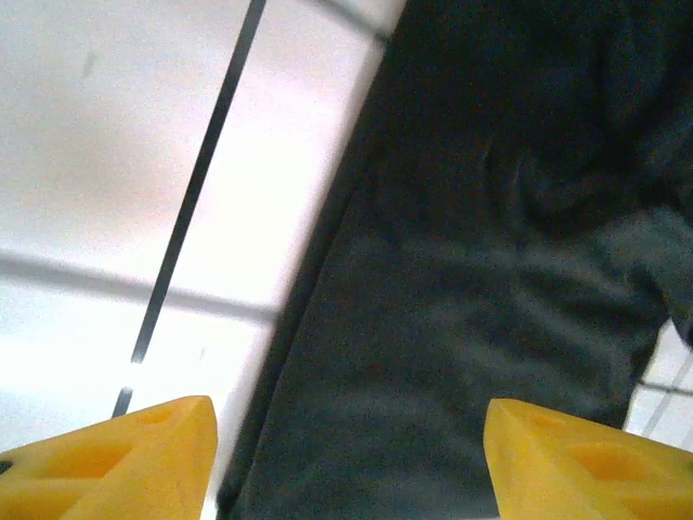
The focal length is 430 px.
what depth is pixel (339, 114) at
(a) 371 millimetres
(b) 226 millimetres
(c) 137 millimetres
c

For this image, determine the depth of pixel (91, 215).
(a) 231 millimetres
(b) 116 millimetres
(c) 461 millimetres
b

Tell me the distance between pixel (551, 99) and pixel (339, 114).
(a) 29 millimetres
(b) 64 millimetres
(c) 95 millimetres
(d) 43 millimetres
c

